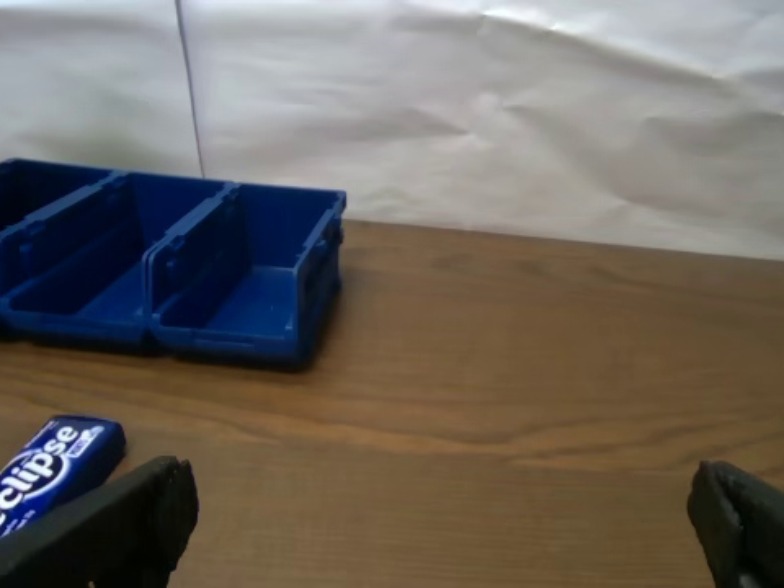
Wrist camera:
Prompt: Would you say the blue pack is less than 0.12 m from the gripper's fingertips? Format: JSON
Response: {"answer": false}

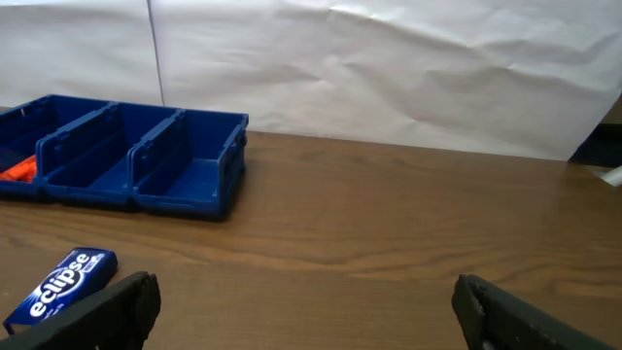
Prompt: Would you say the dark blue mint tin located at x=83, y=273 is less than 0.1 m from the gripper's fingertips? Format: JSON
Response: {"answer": false}

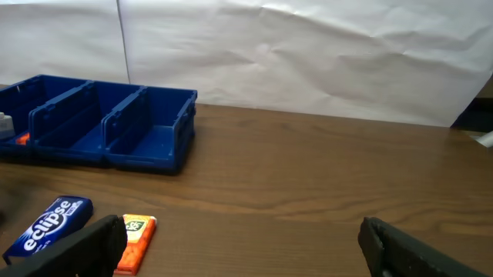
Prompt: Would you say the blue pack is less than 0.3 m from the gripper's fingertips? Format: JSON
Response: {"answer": true}

